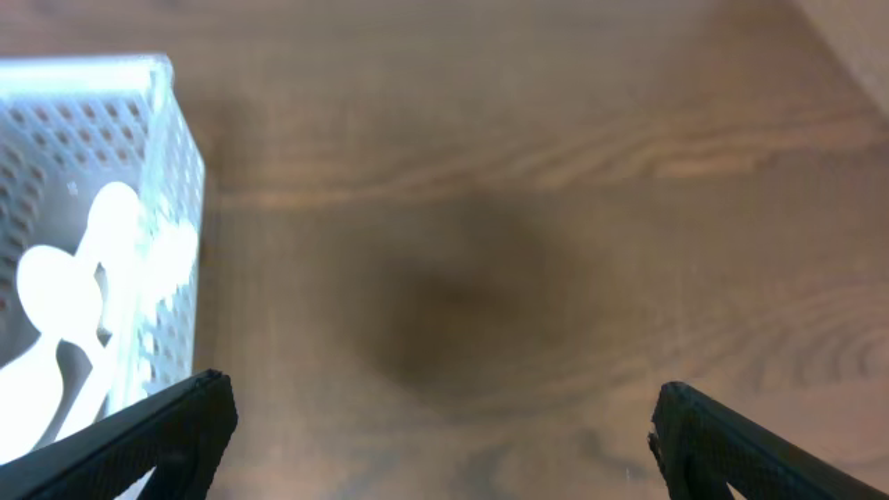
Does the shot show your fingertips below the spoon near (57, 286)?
yes
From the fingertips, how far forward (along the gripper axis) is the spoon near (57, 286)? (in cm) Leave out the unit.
16.9
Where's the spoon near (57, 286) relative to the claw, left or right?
left
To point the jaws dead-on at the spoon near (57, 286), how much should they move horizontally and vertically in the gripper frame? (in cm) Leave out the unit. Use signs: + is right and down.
(-24.0, 6.6)
